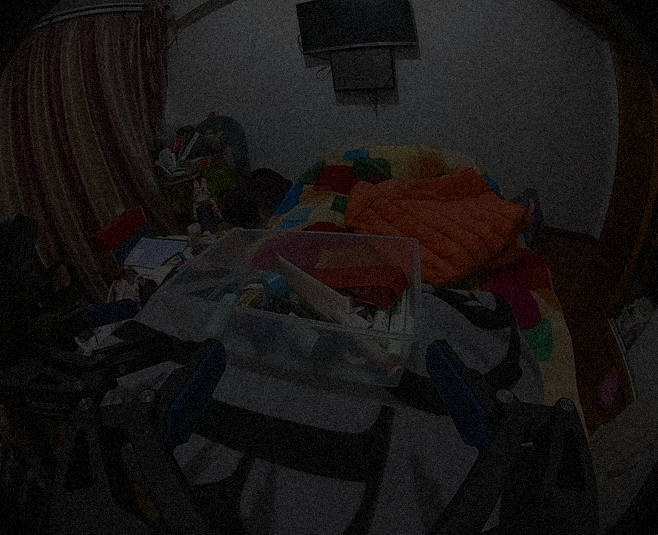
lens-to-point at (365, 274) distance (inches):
11
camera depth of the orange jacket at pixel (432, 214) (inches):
21
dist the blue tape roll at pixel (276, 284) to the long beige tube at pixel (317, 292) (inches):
2
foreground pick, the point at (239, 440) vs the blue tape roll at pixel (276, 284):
point at (239, 440)
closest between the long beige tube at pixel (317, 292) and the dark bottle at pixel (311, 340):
dark bottle
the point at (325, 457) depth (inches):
6
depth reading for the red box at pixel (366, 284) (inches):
11
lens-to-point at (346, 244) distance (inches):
12
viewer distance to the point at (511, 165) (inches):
51
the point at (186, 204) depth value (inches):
68
